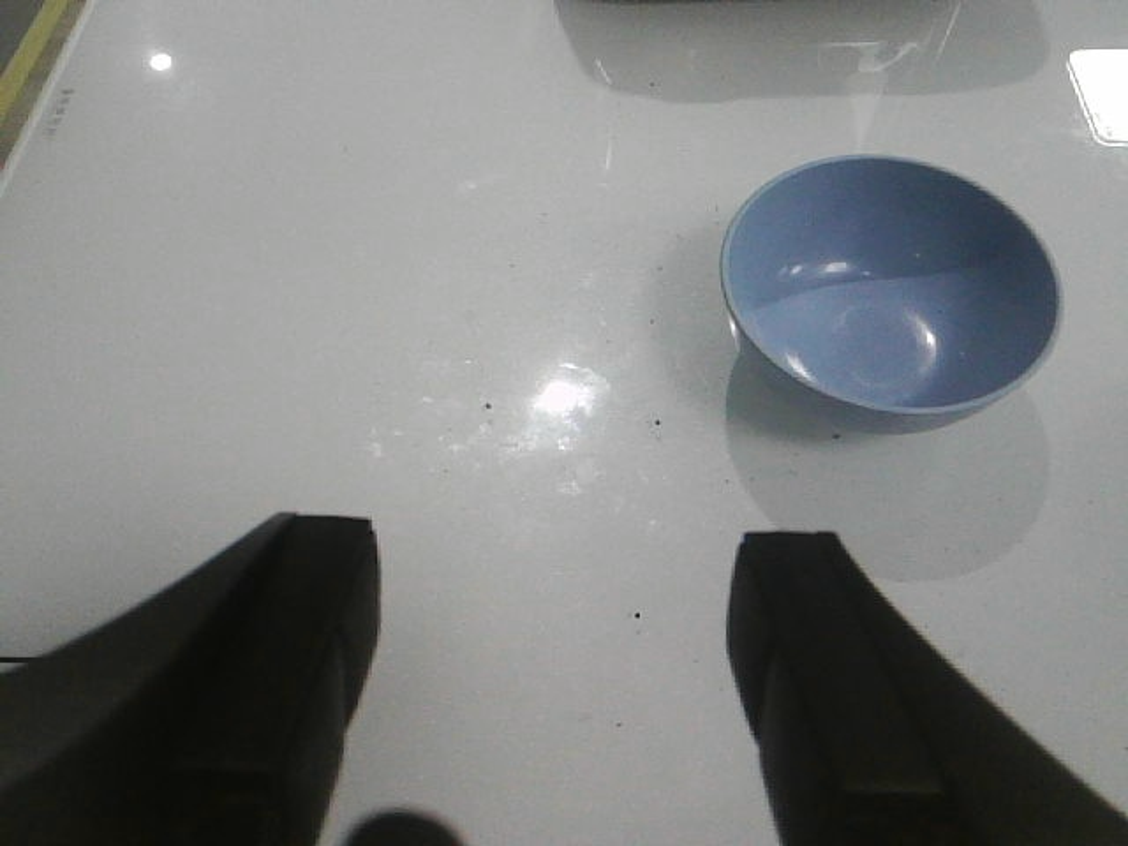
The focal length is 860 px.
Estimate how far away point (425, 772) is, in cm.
31.6
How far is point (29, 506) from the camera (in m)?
0.38
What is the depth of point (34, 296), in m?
0.44
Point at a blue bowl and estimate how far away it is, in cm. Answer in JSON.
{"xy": [890, 288], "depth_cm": 40.9}
